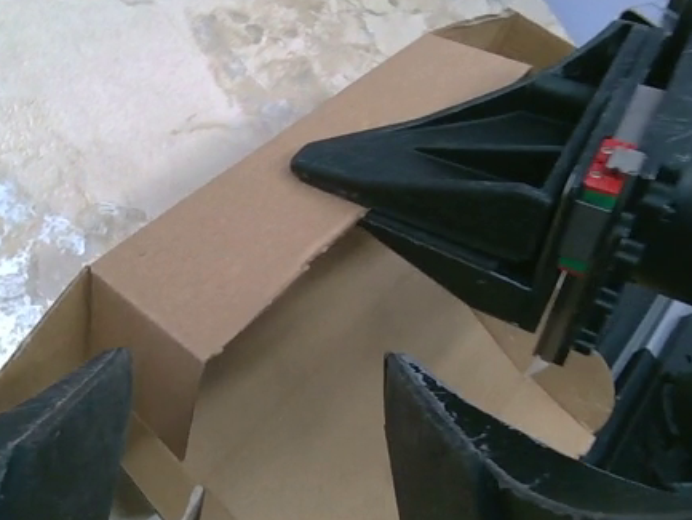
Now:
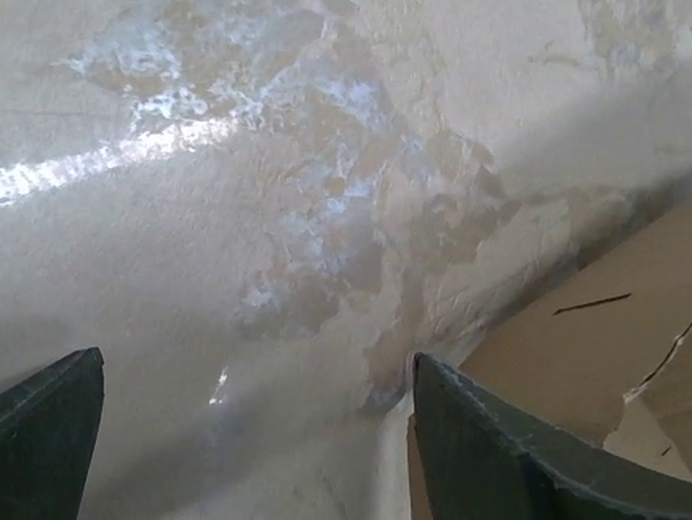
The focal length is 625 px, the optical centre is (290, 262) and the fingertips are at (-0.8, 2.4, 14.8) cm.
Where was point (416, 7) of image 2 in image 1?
[42, 117]
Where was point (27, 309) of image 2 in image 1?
out of view
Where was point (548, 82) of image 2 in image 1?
[199, 145]
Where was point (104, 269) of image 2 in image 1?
out of view
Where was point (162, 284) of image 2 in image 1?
out of view
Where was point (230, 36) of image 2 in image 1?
out of view
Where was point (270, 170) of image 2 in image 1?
out of view
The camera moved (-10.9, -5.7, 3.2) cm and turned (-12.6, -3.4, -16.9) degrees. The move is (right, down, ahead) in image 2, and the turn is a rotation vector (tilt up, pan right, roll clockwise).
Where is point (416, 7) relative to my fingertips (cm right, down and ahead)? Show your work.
Match in image 1: (42, 117)
Lens distortion: small
Corrected for the turn = (42, 117) rotated by (12.6, 3.4, 16.9) degrees = (140, -100)
Parallax in x = 140 - 416 = -276 px
Pixels from centre = 140 - 290 = -150 px
Depth = (focal length * move right - pixels from centre * move ahead) / parallax = (625 * (-10.9) - (-150) * 3.2) / (-276) = (-6812.5 - (-480)) / (-276) = -6332.5 / (-276) = 22.9 cm
Right of the camera = (x - centre x) * depth / focal length = (416 - 290) * 22.9 / 625 = 4.6 cm
Down from the camera = (y - centre y) * depth / focal length = (7 - 262) * 22.9 / 625 = -9.3 cm
From the fingertips = (right, down, depth) - fingertips = (4.6, -9.3, 22.9) - (-0.8, 2.4, 14.8) = (5.4, -11.7, 8.1) cm
Between the fingers? no
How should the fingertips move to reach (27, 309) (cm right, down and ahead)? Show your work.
Match in image 1: out of view, so can't triangulate
Depth by eye ≈ 15.8 cm
Right of the camera = (x - centre x) * depth / focal length = (27 - 290) * 15.8 / 625 = -6.6 cm
Down from the camera = (y - centre y) * depth / focal length = (309 - 262) * 15.8 / 625 = 1.2 cm
From the fingertips = (right, down, depth) - fingertips = (-6.6, 1.2, 15.8) - (-0.8, 2.4, 14.8) = (-5.8, -1.2, 1.0) cm
Between the fingers? no
